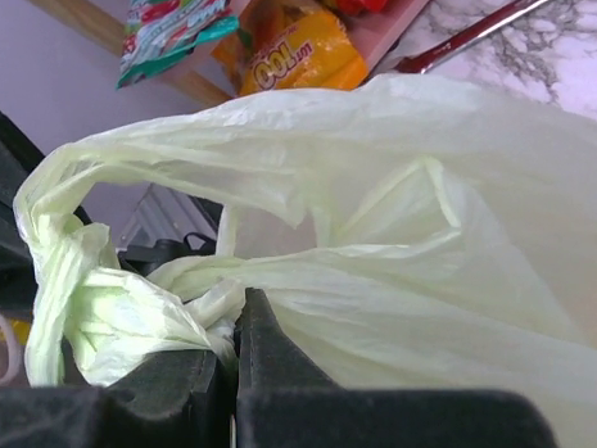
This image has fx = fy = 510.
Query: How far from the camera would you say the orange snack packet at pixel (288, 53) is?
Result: 51.4 cm, roughly.
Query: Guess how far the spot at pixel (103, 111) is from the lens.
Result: It's about 67.4 cm away.
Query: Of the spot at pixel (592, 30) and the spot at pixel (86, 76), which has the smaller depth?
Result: Pretty sure it's the spot at pixel (592, 30).
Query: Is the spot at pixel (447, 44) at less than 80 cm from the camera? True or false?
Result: True.
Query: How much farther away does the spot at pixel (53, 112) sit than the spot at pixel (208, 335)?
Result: Depth difference is 53.8 cm.
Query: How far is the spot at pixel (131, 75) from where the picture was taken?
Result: Roughly 44.1 cm.
